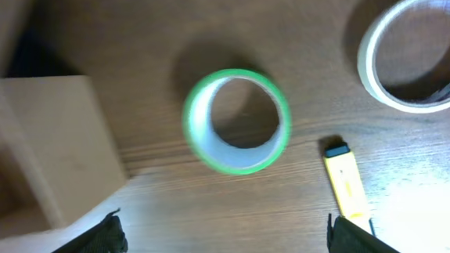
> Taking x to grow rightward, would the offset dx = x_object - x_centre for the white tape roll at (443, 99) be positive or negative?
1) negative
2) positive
2
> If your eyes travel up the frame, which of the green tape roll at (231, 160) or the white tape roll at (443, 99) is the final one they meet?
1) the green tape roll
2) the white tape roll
2
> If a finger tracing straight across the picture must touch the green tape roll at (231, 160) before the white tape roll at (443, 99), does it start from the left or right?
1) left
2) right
1
